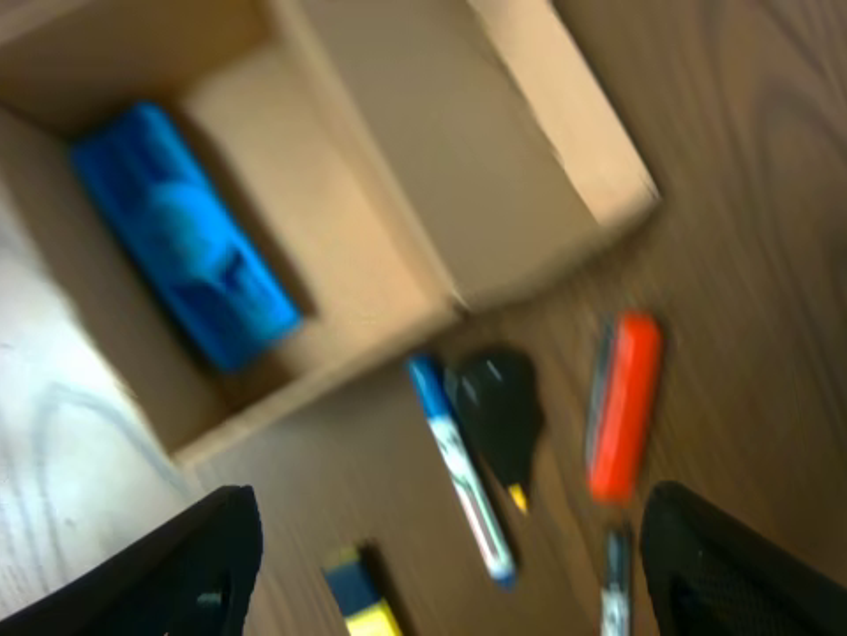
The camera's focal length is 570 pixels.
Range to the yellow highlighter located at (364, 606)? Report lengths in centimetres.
Roughly 32 centimetres from the viewpoint.

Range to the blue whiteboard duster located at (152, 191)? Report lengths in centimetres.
Roughly 30 centimetres from the viewpoint.

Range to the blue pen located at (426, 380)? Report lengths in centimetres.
Roughly 33 centimetres from the viewpoint.

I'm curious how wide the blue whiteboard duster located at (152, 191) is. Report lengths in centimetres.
Just about 5 centimetres.

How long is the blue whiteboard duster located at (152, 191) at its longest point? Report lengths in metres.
It measures roughly 0.15 metres.

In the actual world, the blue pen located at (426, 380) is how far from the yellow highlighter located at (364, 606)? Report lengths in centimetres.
~13 centimetres

